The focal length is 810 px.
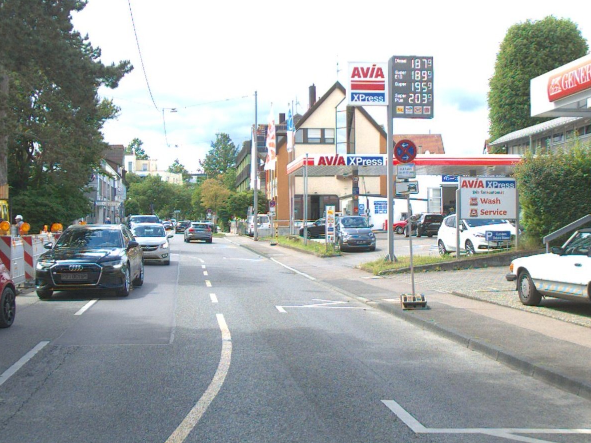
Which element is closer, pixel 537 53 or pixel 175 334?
pixel 175 334

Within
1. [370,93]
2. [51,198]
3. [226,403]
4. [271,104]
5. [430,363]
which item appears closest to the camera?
[226,403]

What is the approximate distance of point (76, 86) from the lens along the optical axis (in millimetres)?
26949

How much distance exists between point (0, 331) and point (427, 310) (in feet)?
22.8

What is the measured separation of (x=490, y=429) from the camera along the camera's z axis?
20.6 ft

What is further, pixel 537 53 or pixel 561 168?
pixel 537 53

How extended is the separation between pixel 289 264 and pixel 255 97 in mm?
33680

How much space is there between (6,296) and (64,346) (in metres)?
2.48

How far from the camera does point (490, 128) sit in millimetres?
79131

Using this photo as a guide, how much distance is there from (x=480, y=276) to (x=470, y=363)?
12.4m

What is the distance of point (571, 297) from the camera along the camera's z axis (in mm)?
13071

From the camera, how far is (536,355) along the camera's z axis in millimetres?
9193

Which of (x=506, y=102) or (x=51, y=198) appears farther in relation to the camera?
(x=506, y=102)

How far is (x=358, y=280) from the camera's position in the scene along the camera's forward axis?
22.3m

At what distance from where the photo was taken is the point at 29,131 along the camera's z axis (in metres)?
50.0

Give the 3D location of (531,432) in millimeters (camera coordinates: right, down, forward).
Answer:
(1777, 1515, 6169)

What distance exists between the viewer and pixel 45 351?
30.8ft

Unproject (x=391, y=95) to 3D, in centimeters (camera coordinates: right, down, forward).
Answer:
(303, -381, 2581)

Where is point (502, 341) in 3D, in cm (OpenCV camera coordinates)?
(258, 143, 1021)

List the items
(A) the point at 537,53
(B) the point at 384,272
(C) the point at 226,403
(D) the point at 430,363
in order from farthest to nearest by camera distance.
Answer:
(A) the point at 537,53, (B) the point at 384,272, (D) the point at 430,363, (C) the point at 226,403

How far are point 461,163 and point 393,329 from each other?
1380 inches

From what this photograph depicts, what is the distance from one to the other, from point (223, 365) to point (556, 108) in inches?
373

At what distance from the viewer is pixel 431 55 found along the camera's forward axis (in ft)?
85.3
